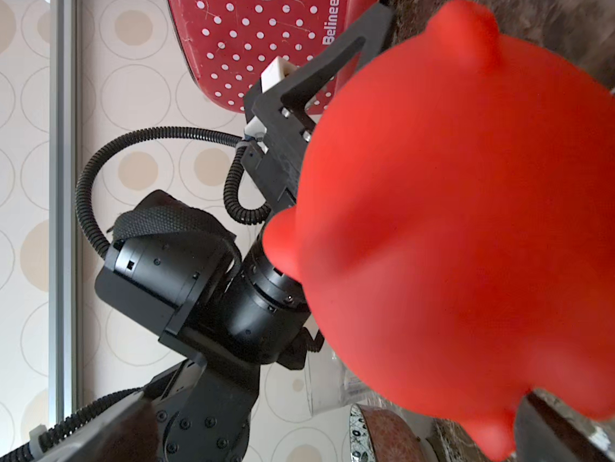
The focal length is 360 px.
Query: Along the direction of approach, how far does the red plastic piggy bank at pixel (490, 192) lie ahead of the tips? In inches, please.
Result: Something like 0.5 in.
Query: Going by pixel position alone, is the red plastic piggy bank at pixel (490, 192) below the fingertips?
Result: No.
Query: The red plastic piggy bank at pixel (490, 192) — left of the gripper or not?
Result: no
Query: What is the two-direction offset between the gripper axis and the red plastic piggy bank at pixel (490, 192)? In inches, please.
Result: Move the gripper 1.3 in right and 2.1 in up.
